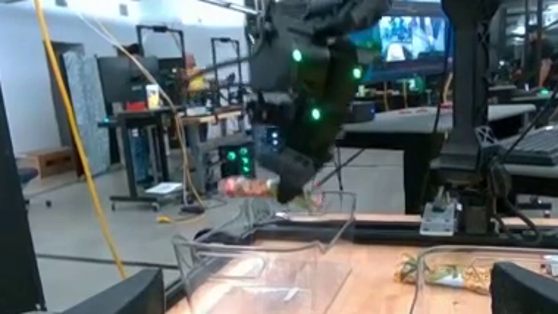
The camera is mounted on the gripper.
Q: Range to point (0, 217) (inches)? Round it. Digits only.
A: 85
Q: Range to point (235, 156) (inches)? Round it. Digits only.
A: 177
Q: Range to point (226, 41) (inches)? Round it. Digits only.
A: 201
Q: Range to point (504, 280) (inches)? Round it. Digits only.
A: 4
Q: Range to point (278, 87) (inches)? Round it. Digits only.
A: 19
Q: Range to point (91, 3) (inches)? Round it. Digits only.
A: 208
